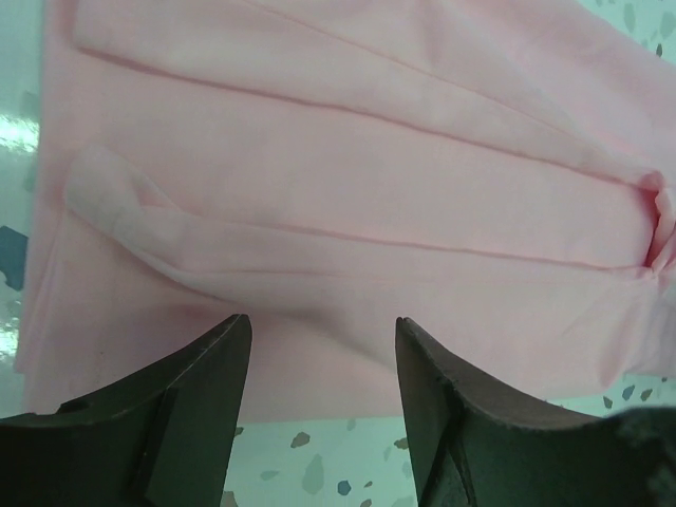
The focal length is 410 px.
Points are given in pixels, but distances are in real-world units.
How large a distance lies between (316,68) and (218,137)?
0.055m

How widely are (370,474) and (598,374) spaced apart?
8.11 inches

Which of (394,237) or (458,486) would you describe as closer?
(458,486)

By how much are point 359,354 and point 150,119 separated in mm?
143

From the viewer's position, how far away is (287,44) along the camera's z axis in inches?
6.94

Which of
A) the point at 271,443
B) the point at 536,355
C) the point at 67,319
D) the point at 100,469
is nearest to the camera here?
the point at 100,469

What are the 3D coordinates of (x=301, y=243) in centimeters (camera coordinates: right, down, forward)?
(-2.0, -0.6, 19.1)

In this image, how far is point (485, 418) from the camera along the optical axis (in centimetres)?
6.1

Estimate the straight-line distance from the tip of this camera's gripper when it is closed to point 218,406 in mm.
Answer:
50

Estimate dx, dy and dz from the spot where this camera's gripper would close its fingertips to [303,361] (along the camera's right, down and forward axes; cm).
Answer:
(-1.2, 2.6, 5.0)

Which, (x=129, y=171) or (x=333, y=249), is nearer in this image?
(x=129, y=171)

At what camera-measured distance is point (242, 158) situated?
0.173 metres

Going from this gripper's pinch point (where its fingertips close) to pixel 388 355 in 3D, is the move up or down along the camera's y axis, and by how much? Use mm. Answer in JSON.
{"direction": "down", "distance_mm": 29}

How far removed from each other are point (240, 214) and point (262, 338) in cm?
5.6

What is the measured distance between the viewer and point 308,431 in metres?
0.204

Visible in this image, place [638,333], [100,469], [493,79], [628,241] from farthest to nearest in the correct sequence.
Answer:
1. [638,333]
2. [628,241]
3. [493,79]
4. [100,469]

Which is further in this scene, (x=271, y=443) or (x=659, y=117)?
(x=659, y=117)

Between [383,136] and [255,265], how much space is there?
90mm

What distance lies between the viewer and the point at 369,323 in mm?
213

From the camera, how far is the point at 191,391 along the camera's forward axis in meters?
0.089

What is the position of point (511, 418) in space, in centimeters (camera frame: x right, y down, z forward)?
(2.5, 2.5, 6.2)

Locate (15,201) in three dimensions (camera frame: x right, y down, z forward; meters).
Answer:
(-0.112, -0.019, 0.139)

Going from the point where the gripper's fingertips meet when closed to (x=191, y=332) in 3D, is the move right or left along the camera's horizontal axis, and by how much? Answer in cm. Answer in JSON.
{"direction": "left", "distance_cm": 5.6}

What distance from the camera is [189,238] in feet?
0.547

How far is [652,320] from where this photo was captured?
351 millimetres

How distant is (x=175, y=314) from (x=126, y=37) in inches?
4.16

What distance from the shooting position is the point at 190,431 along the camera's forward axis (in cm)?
8.9
